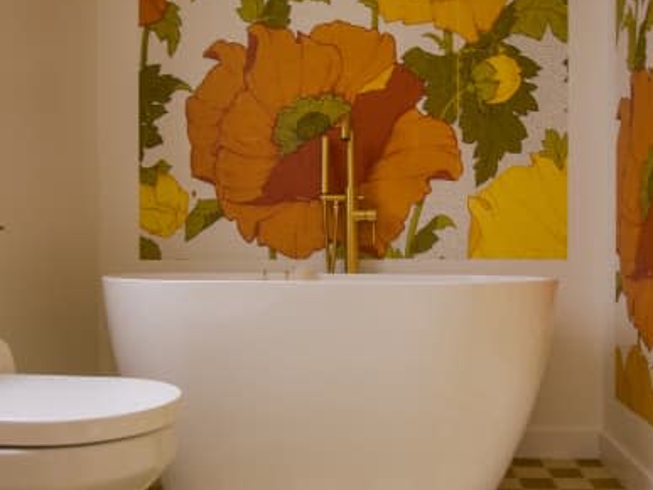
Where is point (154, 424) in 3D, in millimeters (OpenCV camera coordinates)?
(-258, 270, 1251)

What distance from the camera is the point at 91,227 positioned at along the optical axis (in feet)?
9.00

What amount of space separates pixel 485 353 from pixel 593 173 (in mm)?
1018

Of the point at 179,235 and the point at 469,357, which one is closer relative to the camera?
the point at 469,357

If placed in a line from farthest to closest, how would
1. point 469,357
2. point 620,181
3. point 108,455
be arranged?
1. point 620,181
2. point 469,357
3. point 108,455

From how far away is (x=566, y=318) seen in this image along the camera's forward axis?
268 centimetres

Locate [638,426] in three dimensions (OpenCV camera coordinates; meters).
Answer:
(0.86, 0.50, 2.27)

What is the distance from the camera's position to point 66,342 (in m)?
2.55

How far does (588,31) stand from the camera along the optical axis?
8.82 feet

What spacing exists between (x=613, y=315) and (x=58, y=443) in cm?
193

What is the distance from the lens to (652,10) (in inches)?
87.7

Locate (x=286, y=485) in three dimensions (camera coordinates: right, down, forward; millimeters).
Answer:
(-96, 575, 1977)

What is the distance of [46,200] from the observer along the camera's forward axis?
2.42 metres

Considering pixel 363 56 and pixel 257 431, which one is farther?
pixel 363 56

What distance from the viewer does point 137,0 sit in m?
2.81

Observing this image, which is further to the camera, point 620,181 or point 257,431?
point 620,181

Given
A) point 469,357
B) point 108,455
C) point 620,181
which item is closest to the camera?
point 108,455

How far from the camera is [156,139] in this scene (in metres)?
2.78

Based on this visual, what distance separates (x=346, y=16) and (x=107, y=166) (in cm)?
92

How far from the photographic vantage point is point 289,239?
2731 mm

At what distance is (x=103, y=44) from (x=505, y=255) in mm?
1478

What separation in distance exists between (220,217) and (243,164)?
186mm

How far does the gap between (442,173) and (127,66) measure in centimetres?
109
